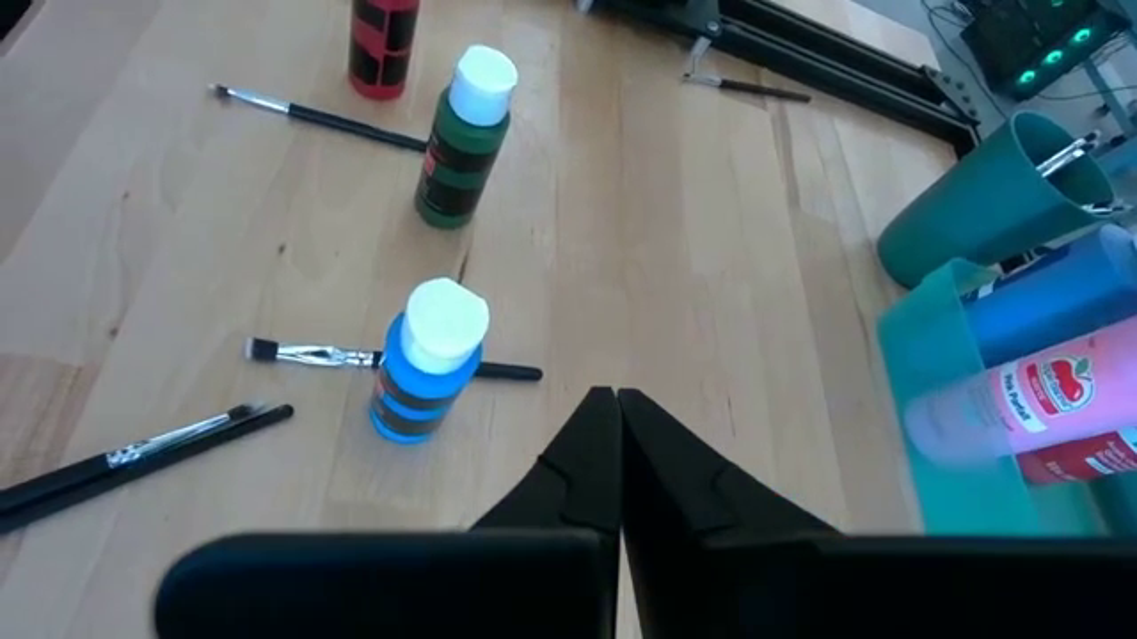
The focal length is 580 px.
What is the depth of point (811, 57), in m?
0.531
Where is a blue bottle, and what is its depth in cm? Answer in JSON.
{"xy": [436, 334], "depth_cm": 18.0}
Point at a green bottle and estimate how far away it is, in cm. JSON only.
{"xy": [471, 114], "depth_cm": 25.1}
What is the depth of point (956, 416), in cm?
34.0
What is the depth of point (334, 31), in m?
0.355
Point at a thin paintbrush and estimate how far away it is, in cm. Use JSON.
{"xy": [297, 112], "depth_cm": 31.4}
